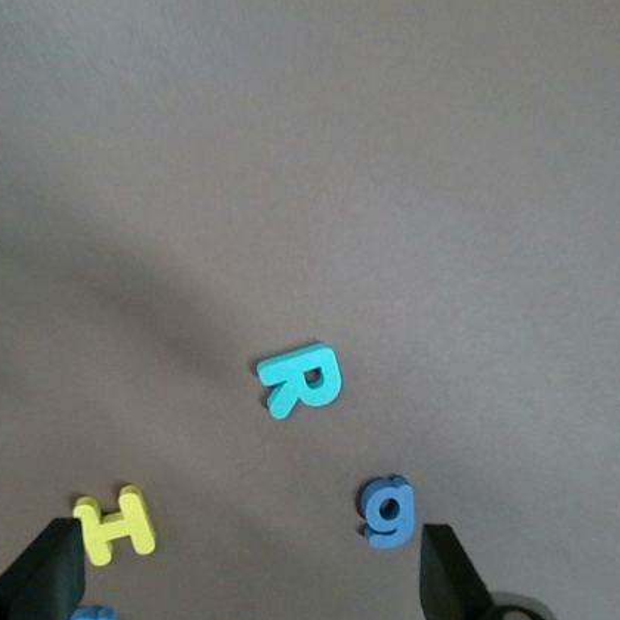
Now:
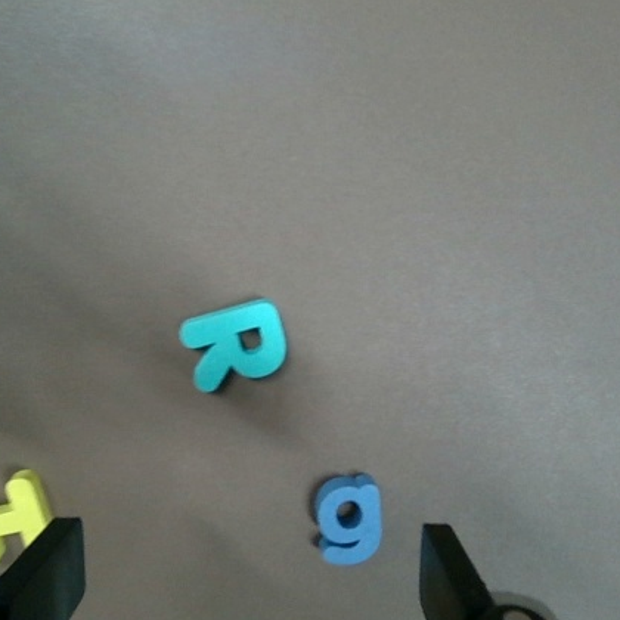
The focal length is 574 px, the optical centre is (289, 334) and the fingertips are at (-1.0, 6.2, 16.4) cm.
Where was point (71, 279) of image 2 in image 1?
[168, 331]
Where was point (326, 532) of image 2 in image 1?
[371, 523]
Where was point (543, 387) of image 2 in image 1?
[538, 403]
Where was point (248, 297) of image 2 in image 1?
[311, 341]
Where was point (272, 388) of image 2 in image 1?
[329, 412]
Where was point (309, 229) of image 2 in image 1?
[358, 287]
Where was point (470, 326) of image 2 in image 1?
[482, 358]
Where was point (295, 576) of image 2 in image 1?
[346, 558]
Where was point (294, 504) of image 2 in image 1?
[344, 501]
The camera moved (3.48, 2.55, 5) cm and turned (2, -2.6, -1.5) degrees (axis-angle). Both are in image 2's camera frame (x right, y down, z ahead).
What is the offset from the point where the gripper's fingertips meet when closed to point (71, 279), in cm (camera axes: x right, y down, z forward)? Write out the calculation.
Match in image 1: (168, 331)
Lens distortion: small
Without the rotation = (168, 331) rotated by (-2, 2.6, 1.5) degrees = (195, 348)
Shift in x = 195 − 71 = 124 px
Pixels from centre = 195 − 289 = -94 px
Depth = (focal length × move right − pixels from centre × move ahead) ÷ shift = (574 × 3.48 − (-94) × 5) ÷ 124 = (1997.52 − (-470)) ÷ 124 = 2467.52 ÷ 124 = 19.9 cm
Right of the camera = (x − centre x) × depth ÷ focal length = (71 − 289) × 19.9 ÷ 574 = -7.6 cm
Down from the camera = (y − centre y) × depth ÷ focal length = (279 − 334) × 19.9 ÷ 574 = -1.9 cm
From the fingertips = (right, down, depth) − fingertips = (-7.6, -1.9, 19.9) − (-1.0, 6.2, 16.4) = (-6.6, -8.1, 3.5) cm
Would closing now pinch that exact spot? no
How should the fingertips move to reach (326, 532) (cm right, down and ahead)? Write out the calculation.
Match in image 1: (371, 523)
Lens distortion: small
Without the rotation = (371, 523) rotated by (-2, 2.6, 1.5) degrees = (394, 549)
Shift in x = 394 − 326 = 68 px
Pixels from centre = 394 − 289 = 105 px
Depth = (focal length × move right − pixels from centre × move ahead) ÷ shift = (574 × 3.48 − 105 × 5) ÷ 68 = (1997.52 − 525) ÷ 68 = 1472.52 ÷ 68 = 21.7 cm
Right of the camera = (x − centre x) × depth ÷ focal length = (326 − 289) × 21.7 ÷ 574 = 1.4 cm
Down from the camera = (y − centre y) × depth ÷ focal length = (532 − 334) × 21.7 ÷ 574 = 7.5 cm
From the fingertips = (right, down, depth) − fingertips = (1.4, 7.5, 21.7) − (-1.0, 6.2, 16.4) = (2.4, 1.3, 5.3) cm
Would closing now pinch that exact spot? no
